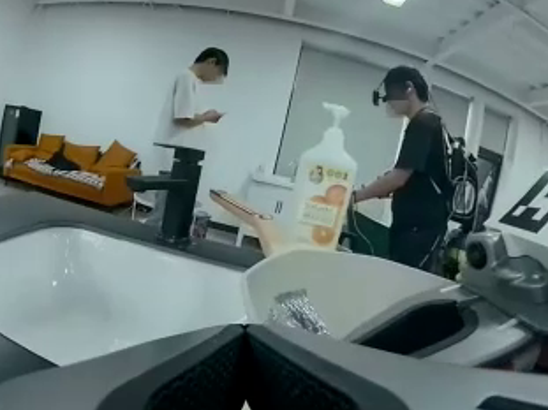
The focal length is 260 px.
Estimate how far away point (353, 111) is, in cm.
316.6
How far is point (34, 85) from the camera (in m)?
3.152
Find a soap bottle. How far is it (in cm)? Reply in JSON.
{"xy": [326, 169], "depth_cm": 42.5}
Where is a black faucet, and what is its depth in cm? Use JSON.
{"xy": [180, 185], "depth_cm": 45.3}
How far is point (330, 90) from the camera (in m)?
3.141
